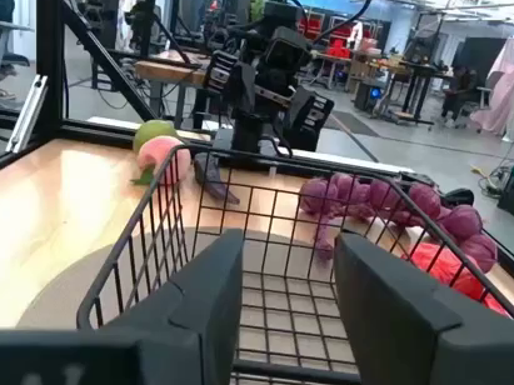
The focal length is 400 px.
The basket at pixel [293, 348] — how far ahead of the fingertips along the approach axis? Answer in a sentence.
Depth-wise, along the approach, the basket at pixel [293, 348] lies in front of the fingers by 7.1 inches.
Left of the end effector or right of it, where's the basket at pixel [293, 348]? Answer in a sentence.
Aligning the TCP with the basket at pixel [293, 348] requires a shift to the right.
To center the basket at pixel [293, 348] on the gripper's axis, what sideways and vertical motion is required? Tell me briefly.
You'd move 1.1 inches right and 8.0 inches down.
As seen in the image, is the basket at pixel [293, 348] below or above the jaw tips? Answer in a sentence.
The basket at pixel [293, 348] appears below the jaw tips in the image.
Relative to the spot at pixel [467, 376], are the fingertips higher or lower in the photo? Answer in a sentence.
The fingertips are higher in the photo.
